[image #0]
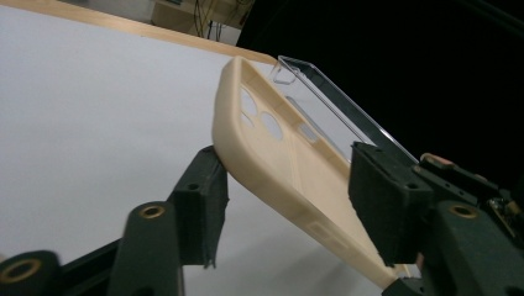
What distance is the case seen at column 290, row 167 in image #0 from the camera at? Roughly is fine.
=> 15 cm
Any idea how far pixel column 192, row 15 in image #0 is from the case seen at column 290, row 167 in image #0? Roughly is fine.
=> 161 cm
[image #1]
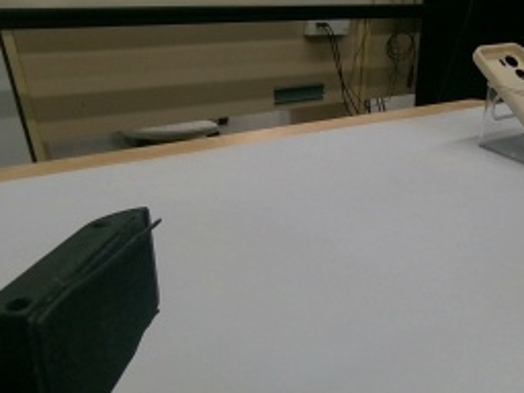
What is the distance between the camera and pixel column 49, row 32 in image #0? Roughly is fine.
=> 29 cm
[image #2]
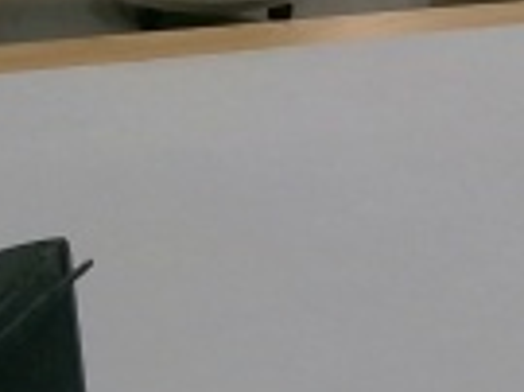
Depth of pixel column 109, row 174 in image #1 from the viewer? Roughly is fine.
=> 44 cm
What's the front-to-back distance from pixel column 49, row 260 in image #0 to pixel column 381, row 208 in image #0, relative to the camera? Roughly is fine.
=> 3 cm
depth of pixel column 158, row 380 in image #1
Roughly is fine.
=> 22 cm
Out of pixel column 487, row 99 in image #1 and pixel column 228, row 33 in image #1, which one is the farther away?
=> Pixel column 228, row 33 in image #1
